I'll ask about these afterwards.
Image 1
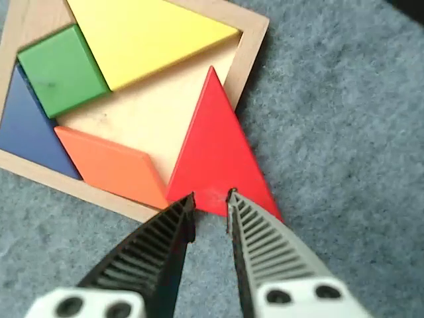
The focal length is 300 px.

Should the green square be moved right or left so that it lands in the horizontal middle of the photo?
right

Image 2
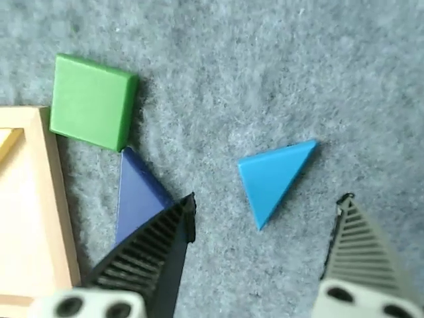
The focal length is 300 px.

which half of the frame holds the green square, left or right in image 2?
left

